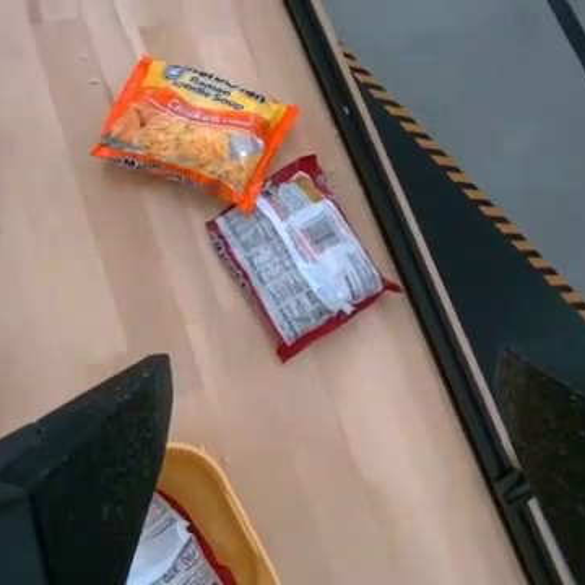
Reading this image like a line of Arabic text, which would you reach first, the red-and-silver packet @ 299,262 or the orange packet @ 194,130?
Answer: The red-and-silver packet.
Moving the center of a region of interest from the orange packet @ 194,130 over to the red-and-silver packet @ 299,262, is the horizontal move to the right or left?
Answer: Right.
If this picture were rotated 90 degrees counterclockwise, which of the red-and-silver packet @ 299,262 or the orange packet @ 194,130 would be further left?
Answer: The orange packet.
